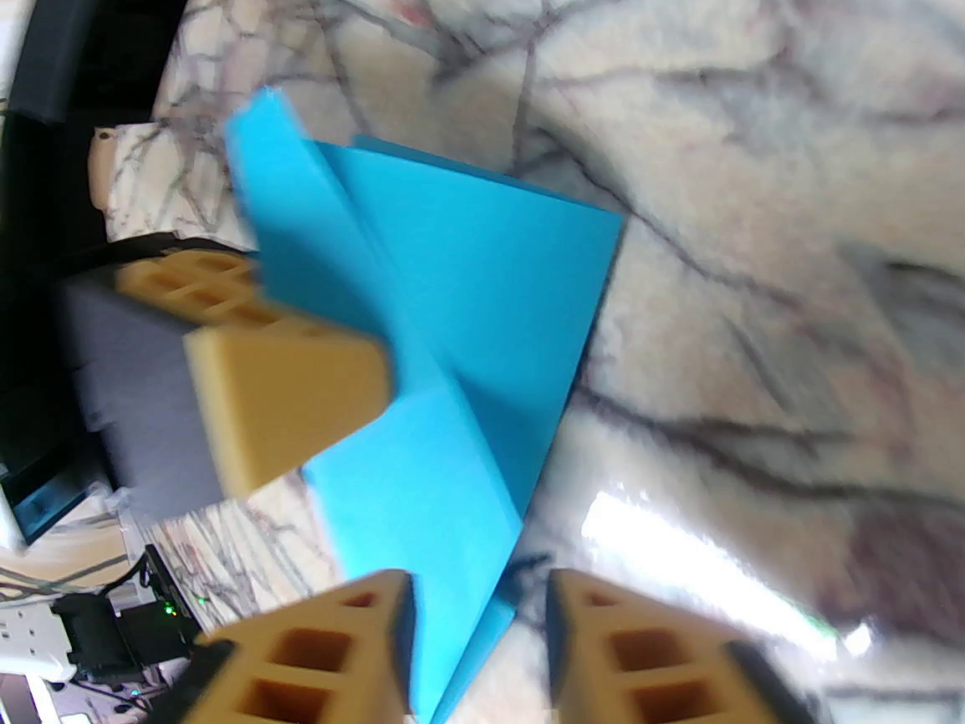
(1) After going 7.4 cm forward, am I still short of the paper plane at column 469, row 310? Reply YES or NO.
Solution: NO
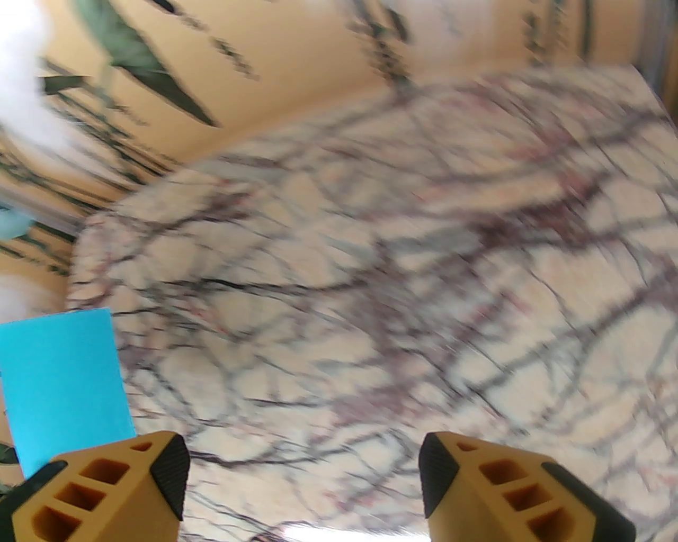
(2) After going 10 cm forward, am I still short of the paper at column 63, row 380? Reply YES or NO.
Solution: NO
